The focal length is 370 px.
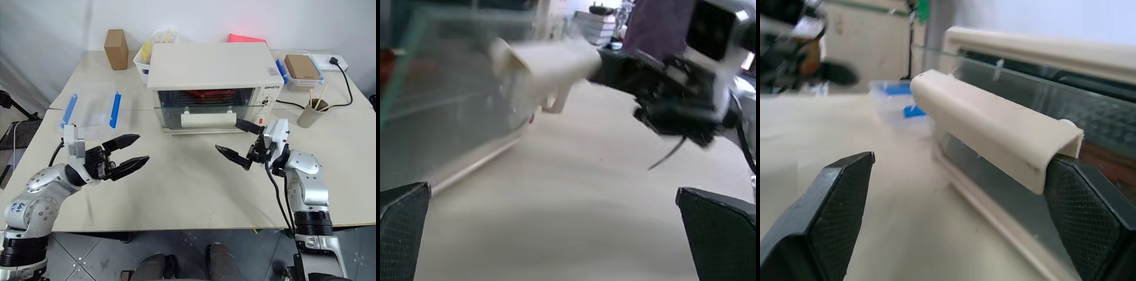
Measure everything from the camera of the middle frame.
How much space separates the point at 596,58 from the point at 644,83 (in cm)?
4.9

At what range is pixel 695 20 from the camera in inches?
12.31

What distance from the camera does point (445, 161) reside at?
0.310 meters

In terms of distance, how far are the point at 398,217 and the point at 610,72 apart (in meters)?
0.295

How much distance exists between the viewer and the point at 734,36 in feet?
0.960

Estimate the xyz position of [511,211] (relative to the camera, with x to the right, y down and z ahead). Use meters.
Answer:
(-0.053, 0.067, 0.336)

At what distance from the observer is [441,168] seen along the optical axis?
1.008 feet

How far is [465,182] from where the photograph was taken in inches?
14.05

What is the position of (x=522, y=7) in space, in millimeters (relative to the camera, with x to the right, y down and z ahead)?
(-43, -123, 351)

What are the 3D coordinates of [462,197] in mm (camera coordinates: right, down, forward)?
(-99, 54, 335)

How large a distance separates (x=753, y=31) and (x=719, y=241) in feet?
0.829

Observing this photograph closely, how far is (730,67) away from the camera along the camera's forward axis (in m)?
0.311

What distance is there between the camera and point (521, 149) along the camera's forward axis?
451mm

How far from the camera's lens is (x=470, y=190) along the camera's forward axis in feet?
1.143

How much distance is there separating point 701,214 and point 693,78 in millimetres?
250

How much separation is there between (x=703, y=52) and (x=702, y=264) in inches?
10.14

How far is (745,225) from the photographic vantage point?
0.076 metres
